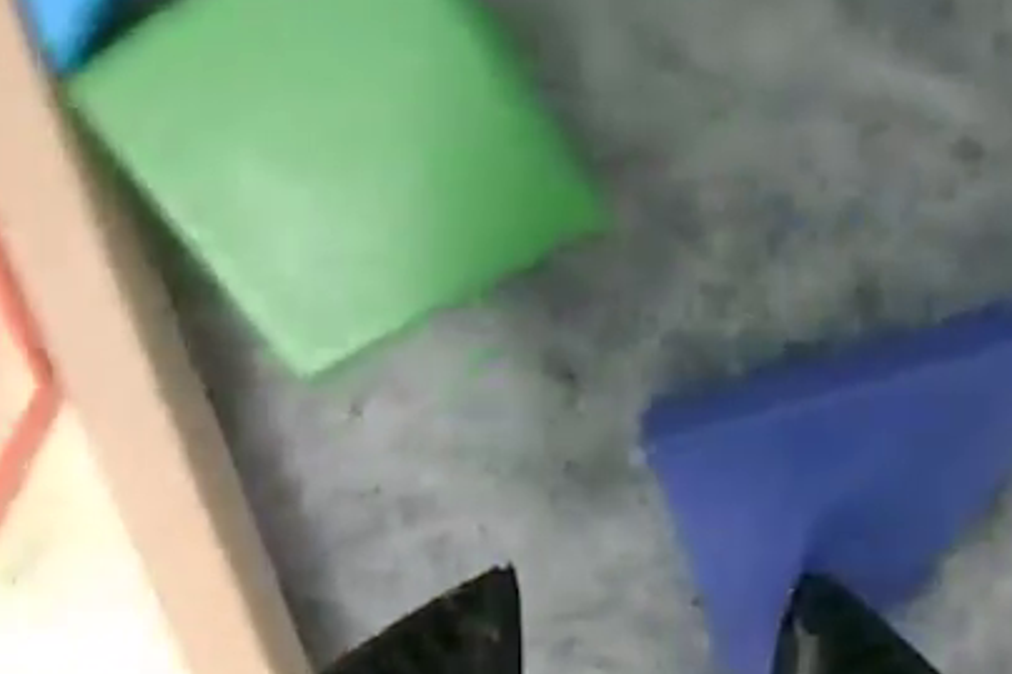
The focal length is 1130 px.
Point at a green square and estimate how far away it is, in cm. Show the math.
Pixel: (334, 111)
Edges: (185, 247), (500, 33)
Size in the image = √((500 − 185)² + (247 − 33)²) = 381 px
Actual size ≈ 3.6 cm
Depth = focal length × actual size / size in the image = 1130 × 3.6 / 381 = 10.7 cm
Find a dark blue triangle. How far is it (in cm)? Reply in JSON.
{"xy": [890, 454], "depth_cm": 11.9}
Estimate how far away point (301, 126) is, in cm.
10.2
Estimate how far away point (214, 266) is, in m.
0.109
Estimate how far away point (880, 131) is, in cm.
10.7
